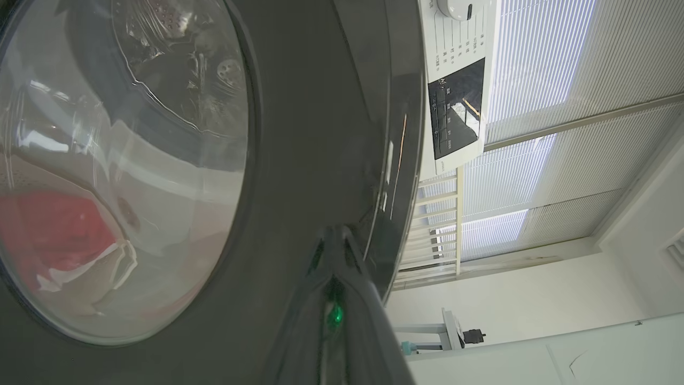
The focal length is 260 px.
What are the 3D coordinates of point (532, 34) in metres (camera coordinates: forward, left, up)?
(1.061, -0.809, 0.642)

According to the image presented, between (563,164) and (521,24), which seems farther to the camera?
(563,164)

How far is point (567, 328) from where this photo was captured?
178.0 cm

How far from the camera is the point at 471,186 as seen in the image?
1.72 metres

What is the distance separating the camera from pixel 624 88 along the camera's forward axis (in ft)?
3.96

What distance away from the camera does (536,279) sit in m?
2.06

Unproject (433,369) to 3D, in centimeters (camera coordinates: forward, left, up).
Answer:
(117.2, -42.4, -85.2)

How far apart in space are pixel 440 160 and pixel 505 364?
116.2 cm

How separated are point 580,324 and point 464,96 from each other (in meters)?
2.36

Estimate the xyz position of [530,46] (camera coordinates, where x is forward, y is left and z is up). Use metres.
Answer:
(1.102, -0.828, 0.610)

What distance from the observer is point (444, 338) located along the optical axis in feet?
4.43

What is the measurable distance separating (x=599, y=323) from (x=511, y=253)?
28.64 inches

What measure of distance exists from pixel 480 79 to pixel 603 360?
1.35 metres

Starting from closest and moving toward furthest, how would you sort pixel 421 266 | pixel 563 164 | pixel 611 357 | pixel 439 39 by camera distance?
1. pixel 439 39
2. pixel 611 357
3. pixel 563 164
4. pixel 421 266

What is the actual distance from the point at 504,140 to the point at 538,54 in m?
0.48

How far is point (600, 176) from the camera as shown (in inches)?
64.59

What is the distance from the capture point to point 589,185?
5.605 feet

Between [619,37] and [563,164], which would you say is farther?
[563,164]

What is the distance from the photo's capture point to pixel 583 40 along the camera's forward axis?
1.07 meters

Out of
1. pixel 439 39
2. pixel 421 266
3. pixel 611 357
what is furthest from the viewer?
pixel 421 266

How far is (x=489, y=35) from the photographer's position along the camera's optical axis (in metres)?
0.30

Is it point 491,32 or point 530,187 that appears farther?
point 530,187

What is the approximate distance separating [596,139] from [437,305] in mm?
1654
